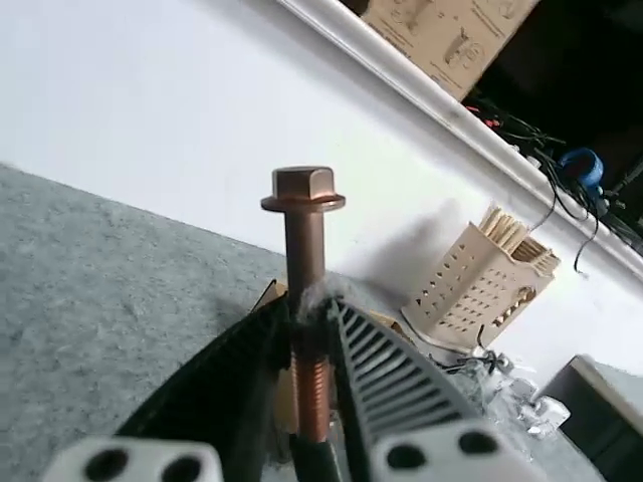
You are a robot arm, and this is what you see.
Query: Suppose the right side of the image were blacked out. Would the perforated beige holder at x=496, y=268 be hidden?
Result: yes
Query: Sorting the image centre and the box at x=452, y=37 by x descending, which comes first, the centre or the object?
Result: the object
